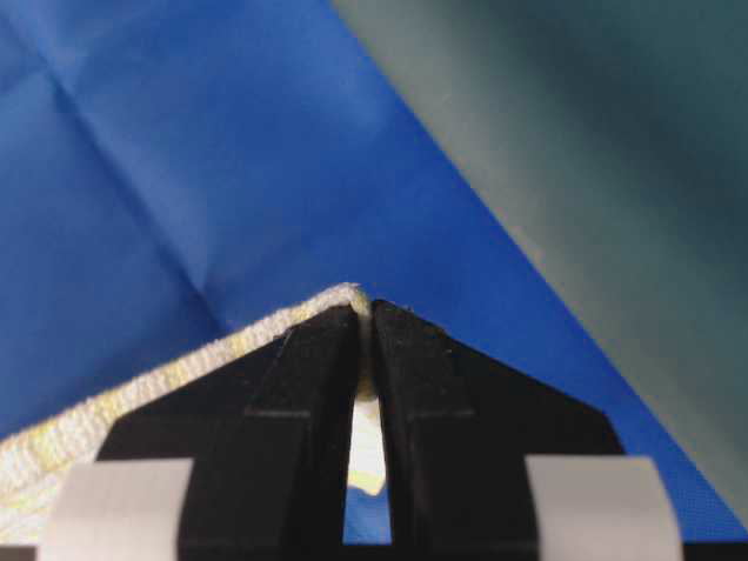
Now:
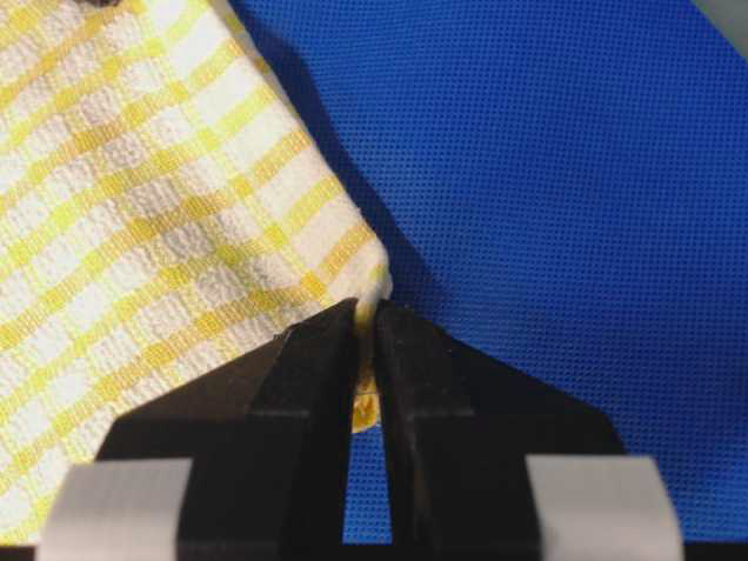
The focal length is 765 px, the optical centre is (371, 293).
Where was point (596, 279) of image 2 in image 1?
hidden
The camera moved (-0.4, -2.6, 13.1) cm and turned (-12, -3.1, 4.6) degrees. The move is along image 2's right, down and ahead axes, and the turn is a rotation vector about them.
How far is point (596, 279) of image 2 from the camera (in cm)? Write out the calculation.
In image 1: hidden, so can't triangulate
Depth by eye ≈ 17.3 cm
